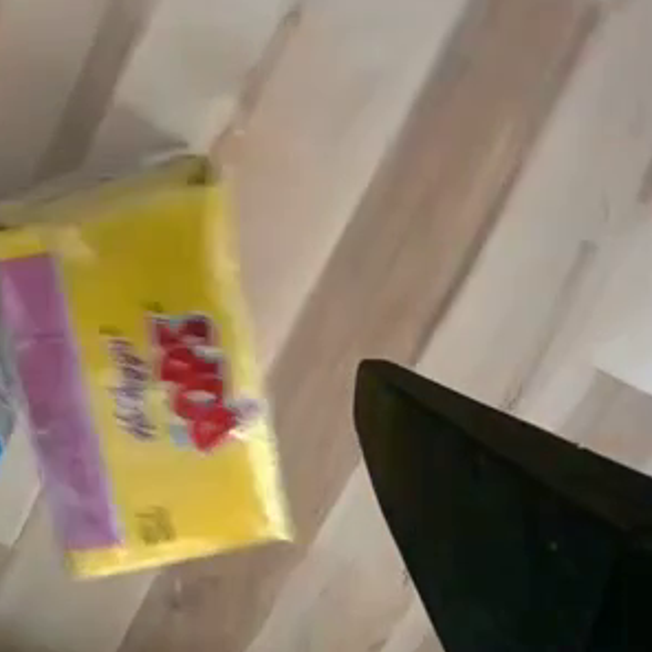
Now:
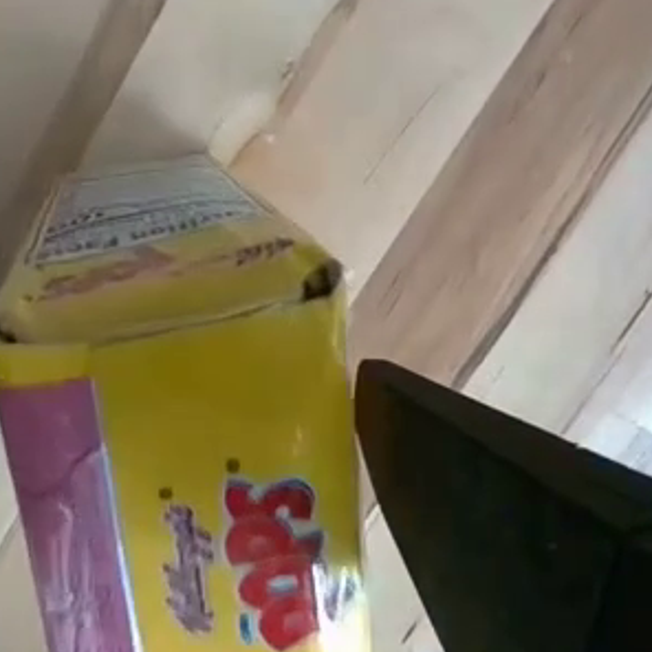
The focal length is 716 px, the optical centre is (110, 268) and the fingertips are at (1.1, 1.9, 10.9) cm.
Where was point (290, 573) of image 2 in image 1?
[203, 389]
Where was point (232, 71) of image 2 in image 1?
[202, 78]
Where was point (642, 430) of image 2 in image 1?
[601, 373]
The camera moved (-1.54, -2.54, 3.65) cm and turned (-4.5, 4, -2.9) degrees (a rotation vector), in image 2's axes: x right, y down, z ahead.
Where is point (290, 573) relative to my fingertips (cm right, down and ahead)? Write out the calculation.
Match in image 1: (203, 389)
Lens distortion: small
Corrected for the turn = (203, 389) rotated by (4.5, -4, 2.9) degrees = (147, 334)
Shift in y = 334 - 573 = -239 px
Pixels from centre = 334 - 268 = 66 px
Depth = (focal length × move down - pixels from centre × move ahead) / shift = (716 × (-2.54) - 66 × 3.65) / (-239) = (-1818.64 - 240.9) / (-239) = -2059.54 / (-239) = 8.6 cm
Right of the camera = (x - centre x) × depth / focal length = (290 - 110) × 8.6 / 716 = 2.2 cm
Down from the camera = (y - centre y) × depth / focal length = (573 - 268) × 8.6 / 716 = 3.7 cm
From the fingertips = (right, down, depth) - fingertips = (2.2, 3.7, 8.6) - (1.1, 1.9, 10.9) = (1.1, 1.8, -2.3) cm
Between the fingers? maybe
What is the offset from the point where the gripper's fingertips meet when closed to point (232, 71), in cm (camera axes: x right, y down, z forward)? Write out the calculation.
Match in image 1: (202, 78)
Lens distortion: small
Corrected for the turn = (202, 78) rotated by (4.5, -4, 2.9) degrees = (164, 22)
Shift in x = 164 - 232 = -68 px
Pixels from centre = 164 - 110 = 54 px
Depth = (focal length × move right - pixels from centre × move ahead) / shift = (716 × (-1.54) - 54 × 3.65) / (-68) = (-1102.64 - 197.1) / (-68) = -1299.74 / (-68) = 19.1 cm
Right of the camera = (x - centre x) × depth / focal length = (232 - 110) × 19.1 / 716 = 3.3 cm
Down from the camera = (y - centre y) × depth / focal length = (71 - 268) × 19.1 / 716 = -5.3 cm
From the fingertips = (right, down, depth) - fingertips = (3.3, -5.3, 19.1) - (1.1, 1.9, 10.9) = (2.2, -7.2, 8.2) cm
Between the fingers? no
